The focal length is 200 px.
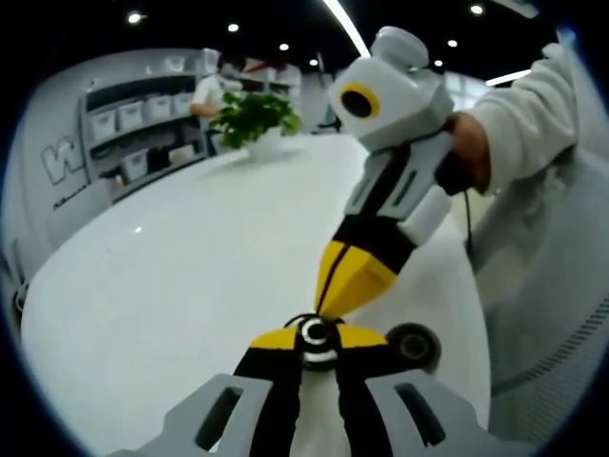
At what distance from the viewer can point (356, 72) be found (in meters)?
0.091

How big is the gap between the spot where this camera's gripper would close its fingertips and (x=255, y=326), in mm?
59

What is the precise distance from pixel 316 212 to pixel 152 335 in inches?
10.74

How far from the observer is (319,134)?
1.817 meters

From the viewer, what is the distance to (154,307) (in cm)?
15.6

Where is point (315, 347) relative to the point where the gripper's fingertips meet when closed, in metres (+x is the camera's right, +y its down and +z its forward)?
(-0.001, 0.011, -0.005)

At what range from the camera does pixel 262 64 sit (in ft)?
9.203

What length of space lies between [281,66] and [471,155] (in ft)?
15.040

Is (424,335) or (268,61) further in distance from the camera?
(268,61)

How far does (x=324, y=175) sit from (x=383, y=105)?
39.8 centimetres

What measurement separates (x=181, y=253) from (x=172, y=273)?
4.4 cm

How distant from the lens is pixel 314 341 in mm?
113

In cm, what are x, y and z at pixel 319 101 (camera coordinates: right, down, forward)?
(19.8, -326.9, 424.7)

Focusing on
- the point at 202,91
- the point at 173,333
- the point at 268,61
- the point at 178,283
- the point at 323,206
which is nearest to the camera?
the point at 173,333

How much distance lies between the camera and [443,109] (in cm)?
8.6

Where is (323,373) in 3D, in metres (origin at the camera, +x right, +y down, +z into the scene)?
(0.008, 0.092, 0.110)

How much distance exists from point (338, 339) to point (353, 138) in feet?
4.707

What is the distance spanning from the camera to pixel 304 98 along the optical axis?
433.0cm

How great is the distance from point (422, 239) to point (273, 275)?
14.6 cm

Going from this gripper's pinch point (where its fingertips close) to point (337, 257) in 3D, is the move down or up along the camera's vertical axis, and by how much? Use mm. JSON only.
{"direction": "up", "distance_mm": 44}

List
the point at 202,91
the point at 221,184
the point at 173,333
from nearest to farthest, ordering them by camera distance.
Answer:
the point at 173,333, the point at 221,184, the point at 202,91

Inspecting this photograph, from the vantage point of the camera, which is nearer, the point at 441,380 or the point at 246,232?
the point at 441,380

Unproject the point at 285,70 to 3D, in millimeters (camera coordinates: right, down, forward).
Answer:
(-528, -3391, 3197)

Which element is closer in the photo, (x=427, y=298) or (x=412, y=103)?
(x=412, y=103)

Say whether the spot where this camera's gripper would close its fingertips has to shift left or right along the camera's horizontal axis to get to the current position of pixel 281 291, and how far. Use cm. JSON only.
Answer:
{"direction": "left", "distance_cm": 3.1}

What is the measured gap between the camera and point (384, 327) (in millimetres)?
137

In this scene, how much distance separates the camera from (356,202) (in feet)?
0.474
